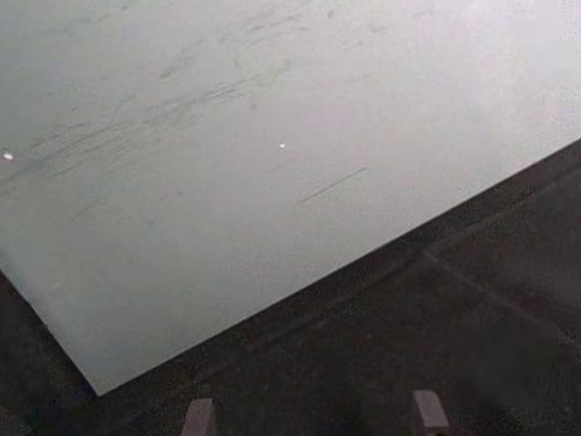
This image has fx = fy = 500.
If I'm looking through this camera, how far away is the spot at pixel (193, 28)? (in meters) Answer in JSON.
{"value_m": 0.638}

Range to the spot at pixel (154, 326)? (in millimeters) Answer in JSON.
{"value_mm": 747}

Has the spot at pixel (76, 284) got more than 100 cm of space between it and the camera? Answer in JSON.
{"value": false}

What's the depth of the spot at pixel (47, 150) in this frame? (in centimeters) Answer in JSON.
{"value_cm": 62.7}

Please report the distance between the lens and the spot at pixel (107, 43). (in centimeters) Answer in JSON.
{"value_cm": 61.2}

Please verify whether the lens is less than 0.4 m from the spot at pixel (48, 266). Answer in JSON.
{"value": false}

